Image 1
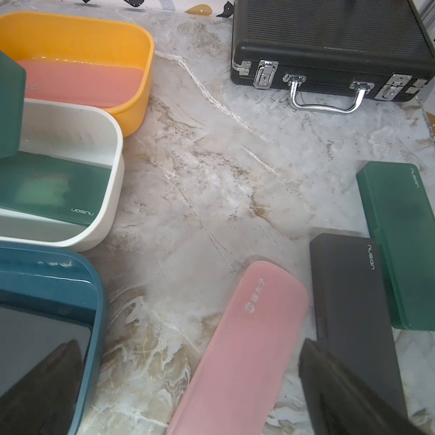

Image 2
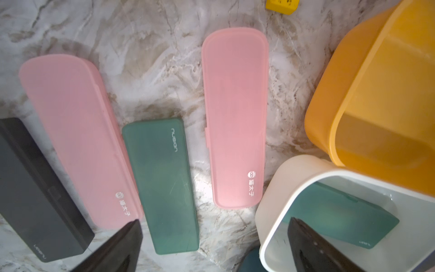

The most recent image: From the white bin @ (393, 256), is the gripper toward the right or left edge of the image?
Left.
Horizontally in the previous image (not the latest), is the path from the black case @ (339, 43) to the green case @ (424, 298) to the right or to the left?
Right.
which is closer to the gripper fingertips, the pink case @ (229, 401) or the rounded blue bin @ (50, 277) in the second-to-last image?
The pink case.
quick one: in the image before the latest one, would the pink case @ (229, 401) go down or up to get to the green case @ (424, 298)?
Up.
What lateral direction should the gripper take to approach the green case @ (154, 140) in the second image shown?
Left.
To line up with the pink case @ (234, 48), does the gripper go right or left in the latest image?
Right.
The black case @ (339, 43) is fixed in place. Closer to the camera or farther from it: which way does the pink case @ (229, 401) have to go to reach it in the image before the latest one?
Farther.
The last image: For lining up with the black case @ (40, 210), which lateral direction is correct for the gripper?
Left.
